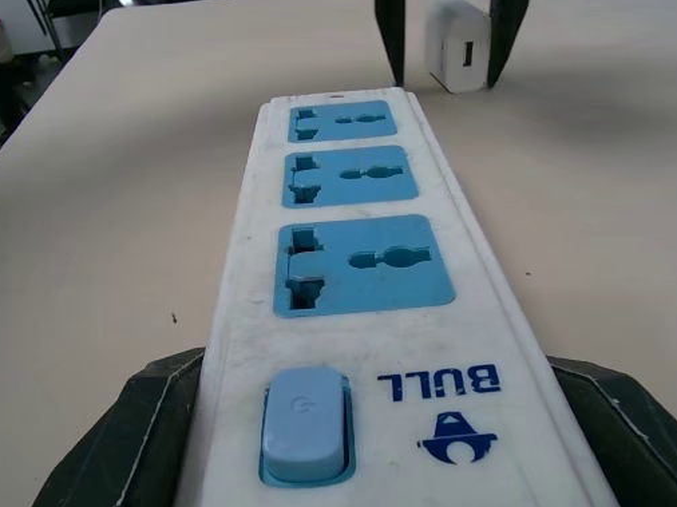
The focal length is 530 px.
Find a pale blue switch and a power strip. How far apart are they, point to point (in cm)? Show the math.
Pale blue switch: pixel (304, 444), depth: about 6.6 cm
Power strip: pixel (388, 443), depth: about 6.9 cm
Difference in the image plane: about 1.1 cm
Depth difference = 6.9 - 6.6 = 0.3 cm
Total distance = sqrt(difference in the image plane^2 + depth difference^2) = sqrt(1.1^2 + 0.3^2) = 1.1 cm
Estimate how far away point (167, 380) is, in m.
0.076
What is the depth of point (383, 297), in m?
0.093
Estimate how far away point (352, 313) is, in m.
0.090
